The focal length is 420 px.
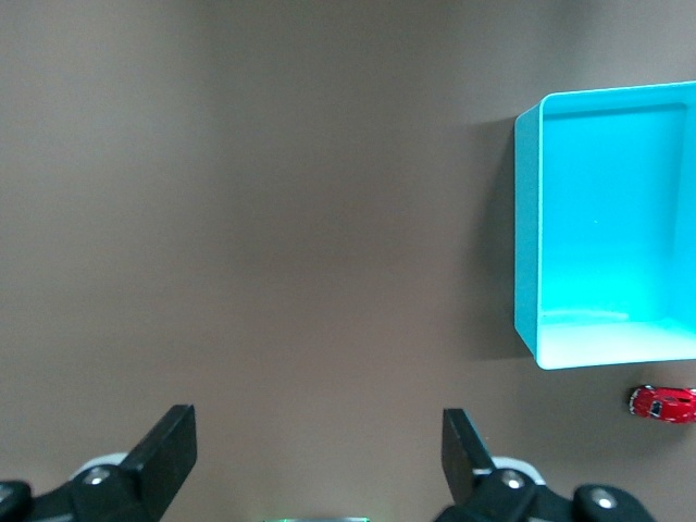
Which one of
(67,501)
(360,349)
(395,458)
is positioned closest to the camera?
(67,501)

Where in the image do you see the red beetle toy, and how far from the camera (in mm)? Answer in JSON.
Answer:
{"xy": [663, 405], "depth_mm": 605}

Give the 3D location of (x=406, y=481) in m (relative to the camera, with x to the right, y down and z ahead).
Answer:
(0.089, 0.348, 0.668)

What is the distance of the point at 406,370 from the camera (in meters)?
0.624

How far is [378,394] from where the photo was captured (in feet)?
2.077

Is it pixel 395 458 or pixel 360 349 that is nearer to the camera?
pixel 360 349

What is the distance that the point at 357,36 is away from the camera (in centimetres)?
52.5

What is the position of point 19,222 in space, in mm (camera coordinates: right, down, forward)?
(-460, -57, 578)

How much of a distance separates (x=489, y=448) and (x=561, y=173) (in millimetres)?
427

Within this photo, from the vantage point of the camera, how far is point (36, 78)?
53.7cm

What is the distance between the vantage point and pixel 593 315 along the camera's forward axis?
60.3cm

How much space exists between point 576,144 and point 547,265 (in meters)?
0.167

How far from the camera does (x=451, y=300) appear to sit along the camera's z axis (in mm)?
600

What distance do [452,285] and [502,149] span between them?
195mm

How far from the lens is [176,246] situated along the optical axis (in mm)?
584

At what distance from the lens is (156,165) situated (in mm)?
560

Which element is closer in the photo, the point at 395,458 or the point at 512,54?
the point at 512,54

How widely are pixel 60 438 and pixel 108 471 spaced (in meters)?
0.696
